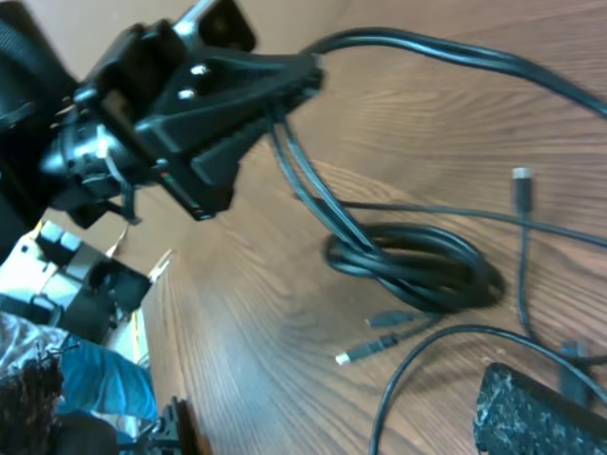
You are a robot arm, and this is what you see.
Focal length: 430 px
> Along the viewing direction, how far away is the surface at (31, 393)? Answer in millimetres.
79 mm
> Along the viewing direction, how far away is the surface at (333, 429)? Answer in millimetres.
355 mm
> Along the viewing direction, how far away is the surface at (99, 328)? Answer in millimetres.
3447 mm
